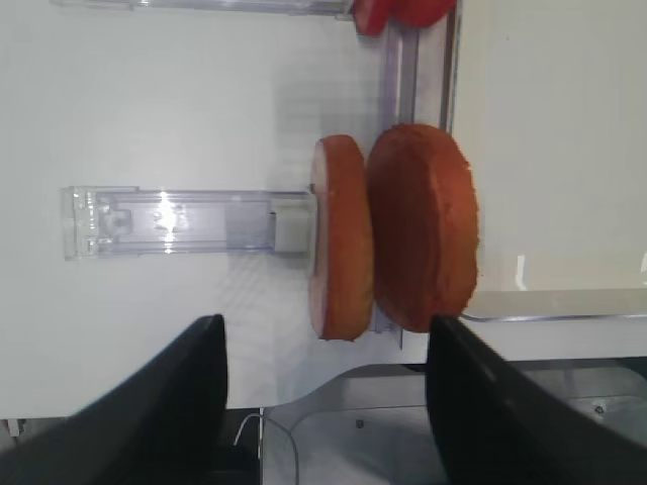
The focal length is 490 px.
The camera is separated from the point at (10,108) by 25.2 cm.
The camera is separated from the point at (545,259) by 30.4 cm.
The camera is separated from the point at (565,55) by 28.4 cm.
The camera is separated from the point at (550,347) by 31.6 cm.
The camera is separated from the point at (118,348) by 27.7 cm.
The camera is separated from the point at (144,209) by 26.6 cm.
